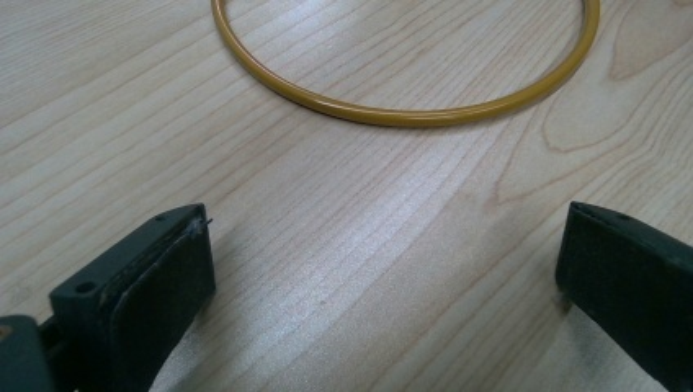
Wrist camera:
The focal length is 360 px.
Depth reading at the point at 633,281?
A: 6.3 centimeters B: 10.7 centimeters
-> A
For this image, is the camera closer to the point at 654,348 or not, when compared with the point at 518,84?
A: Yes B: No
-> A
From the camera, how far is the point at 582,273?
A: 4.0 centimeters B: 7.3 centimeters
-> B
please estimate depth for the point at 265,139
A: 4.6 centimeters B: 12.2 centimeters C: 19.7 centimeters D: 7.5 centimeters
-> B
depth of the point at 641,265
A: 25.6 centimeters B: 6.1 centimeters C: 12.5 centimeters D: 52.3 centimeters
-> B
